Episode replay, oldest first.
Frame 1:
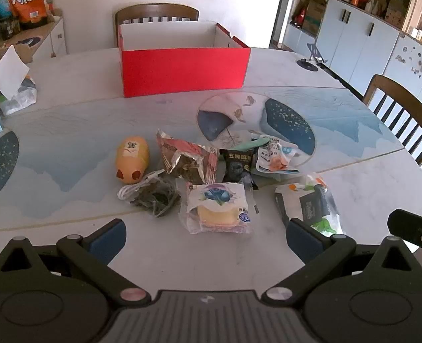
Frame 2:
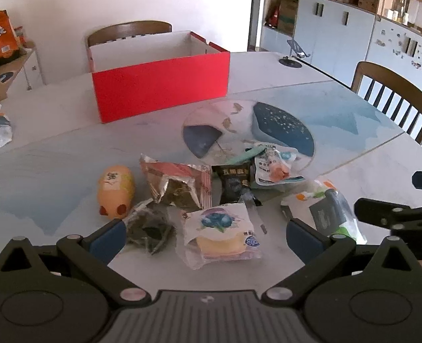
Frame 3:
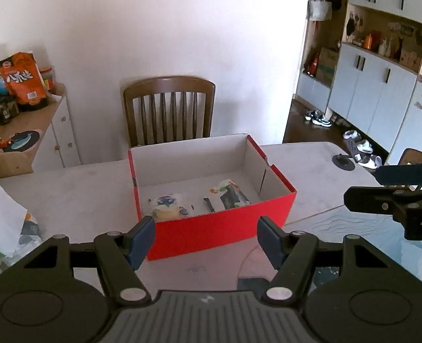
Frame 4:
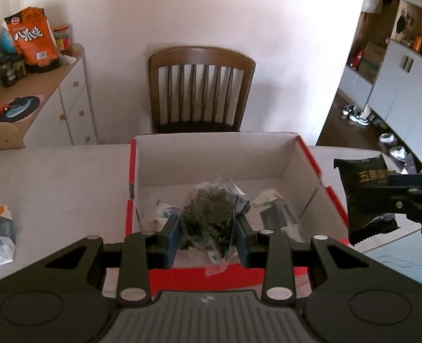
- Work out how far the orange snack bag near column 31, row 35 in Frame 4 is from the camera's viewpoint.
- around 23.2 inches
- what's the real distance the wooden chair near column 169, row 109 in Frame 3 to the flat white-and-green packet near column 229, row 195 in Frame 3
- around 34.3 inches
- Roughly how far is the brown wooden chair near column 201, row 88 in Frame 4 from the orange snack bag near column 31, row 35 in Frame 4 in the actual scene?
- around 30.0 inches
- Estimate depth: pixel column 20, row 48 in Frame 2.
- around 30.0 inches
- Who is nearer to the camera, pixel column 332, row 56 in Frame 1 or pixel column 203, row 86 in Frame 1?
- pixel column 203, row 86 in Frame 1
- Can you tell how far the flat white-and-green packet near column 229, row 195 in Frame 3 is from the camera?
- around 19.6 inches
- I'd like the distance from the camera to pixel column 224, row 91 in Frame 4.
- around 43.2 inches
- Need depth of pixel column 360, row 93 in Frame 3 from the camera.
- around 82.8 inches
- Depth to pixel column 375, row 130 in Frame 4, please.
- around 87.1 inches
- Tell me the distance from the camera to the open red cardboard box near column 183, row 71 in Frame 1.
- around 19.3 inches
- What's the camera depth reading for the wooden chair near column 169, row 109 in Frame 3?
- around 49.1 inches
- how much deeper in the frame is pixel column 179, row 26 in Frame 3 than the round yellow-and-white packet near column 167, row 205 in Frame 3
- around 21.4 inches
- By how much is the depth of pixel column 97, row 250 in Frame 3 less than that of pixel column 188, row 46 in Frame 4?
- 33.8 inches
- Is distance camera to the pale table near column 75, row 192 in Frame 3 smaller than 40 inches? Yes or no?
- yes
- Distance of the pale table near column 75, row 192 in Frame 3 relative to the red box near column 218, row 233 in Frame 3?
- around 14.1 inches
